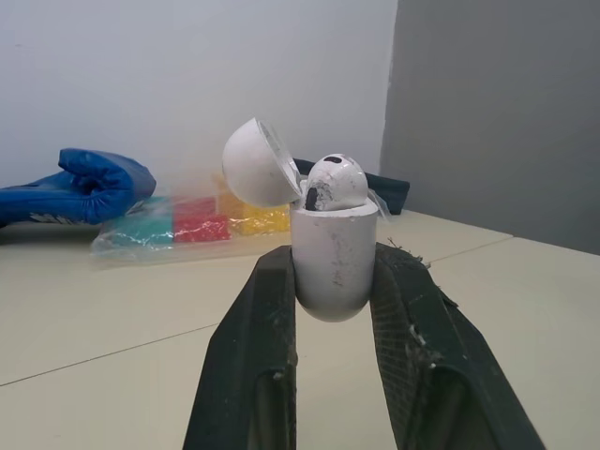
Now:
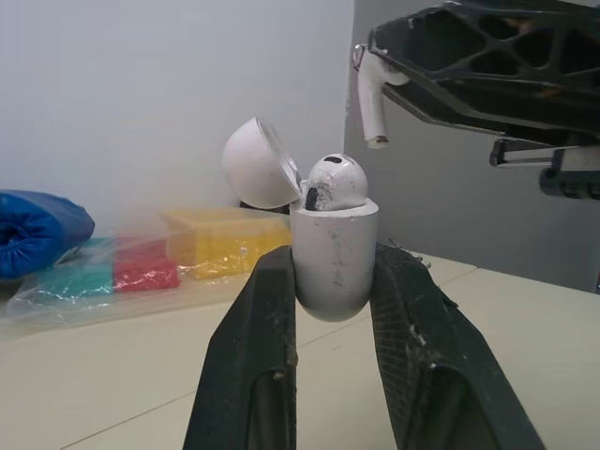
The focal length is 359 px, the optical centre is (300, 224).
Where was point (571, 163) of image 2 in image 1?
moved
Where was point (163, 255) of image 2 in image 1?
[214, 210]
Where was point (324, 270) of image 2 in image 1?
moved
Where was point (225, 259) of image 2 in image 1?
[271, 214]
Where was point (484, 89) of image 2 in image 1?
moved
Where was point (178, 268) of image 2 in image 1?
[230, 220]
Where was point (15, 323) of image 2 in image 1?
[100, 259]
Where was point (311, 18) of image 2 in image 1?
out of view
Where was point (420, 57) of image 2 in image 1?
moved
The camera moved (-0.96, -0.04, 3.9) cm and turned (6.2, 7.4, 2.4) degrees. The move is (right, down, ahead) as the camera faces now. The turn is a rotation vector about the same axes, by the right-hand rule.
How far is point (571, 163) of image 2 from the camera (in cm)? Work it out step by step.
Same point in image 1: it moved, so can't triangulate
Depth by eye ≈ 9.6 cm
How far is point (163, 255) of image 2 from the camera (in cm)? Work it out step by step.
Same point in image 1: (214, 210)
Lens distortion: small
Without the rotation = (214, 210) rotated by (-6.2, -7.4, -2.4) degrees = (163, 254)
Disparity in y = 254 - 255 = -1 px, too small to triangulate
Depth by eye ≈ 46.8 cm
